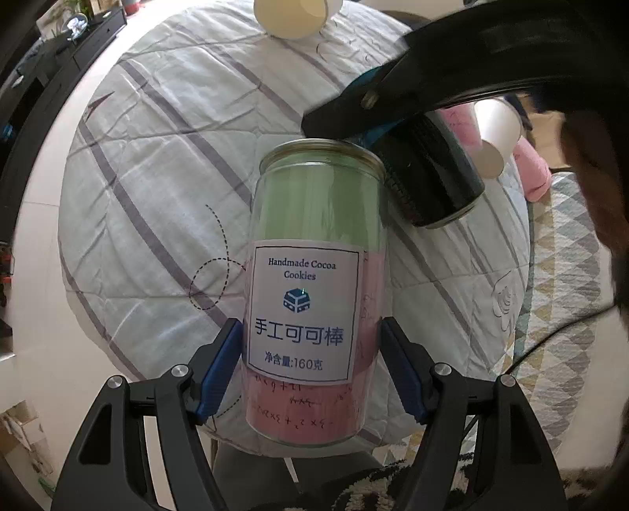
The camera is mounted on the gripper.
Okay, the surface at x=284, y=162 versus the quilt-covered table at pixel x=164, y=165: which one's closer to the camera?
the surface at x=284, y=162

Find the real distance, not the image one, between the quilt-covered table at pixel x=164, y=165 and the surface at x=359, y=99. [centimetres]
about 12.1cm

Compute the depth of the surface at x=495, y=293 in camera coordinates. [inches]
about 7.8in

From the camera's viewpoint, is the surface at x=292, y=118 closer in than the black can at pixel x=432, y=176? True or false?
false

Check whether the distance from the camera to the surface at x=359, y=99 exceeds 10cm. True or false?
false

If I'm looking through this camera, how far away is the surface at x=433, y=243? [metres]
about 0.177m

